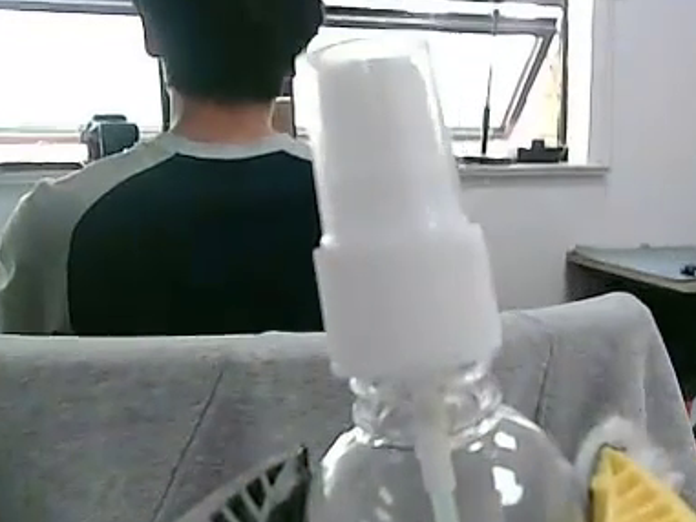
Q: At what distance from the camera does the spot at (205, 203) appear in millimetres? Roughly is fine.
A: 850
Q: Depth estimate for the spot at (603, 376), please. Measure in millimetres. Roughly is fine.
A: 556
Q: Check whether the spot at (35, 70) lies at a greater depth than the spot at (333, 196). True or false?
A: True
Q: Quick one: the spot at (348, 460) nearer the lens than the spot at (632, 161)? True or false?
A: True
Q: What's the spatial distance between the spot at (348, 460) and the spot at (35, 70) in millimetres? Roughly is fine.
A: 2663
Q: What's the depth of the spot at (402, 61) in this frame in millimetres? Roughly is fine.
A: 102
